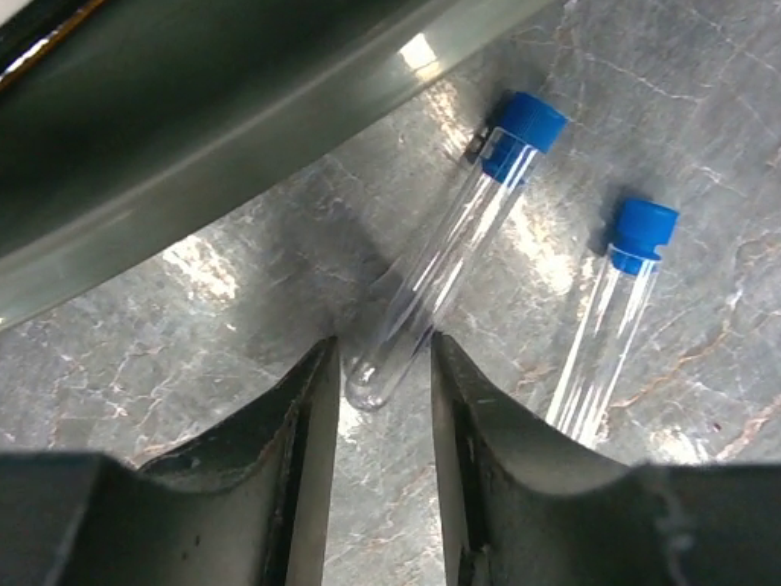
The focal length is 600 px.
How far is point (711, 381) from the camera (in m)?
0.168
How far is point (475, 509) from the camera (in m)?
0.074
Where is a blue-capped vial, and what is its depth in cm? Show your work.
Position in the image: (401, 315)
Edges: (347, 397), (539, 101)
Size in pixels = √((539 − 347)² + (397 − 101)²) = 353 px
Actual size ≈ 8.7 cm
Depth = focal length × actual size / size in pixels = 600 × 8.7 / 353 = 14.8 cm
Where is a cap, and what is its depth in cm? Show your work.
Position in the image: (644, 224)
Edges: (629, 273), (652, 202)
Size in pixels = √((652 − 629)² + (273 − 202)²) = 75 px
Actual size ≈ 1.8 cm
Depth = focal length × actual size / size in pixels = 600 × 1.8 / 75 = 14.4 cm
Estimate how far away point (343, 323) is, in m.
0.150
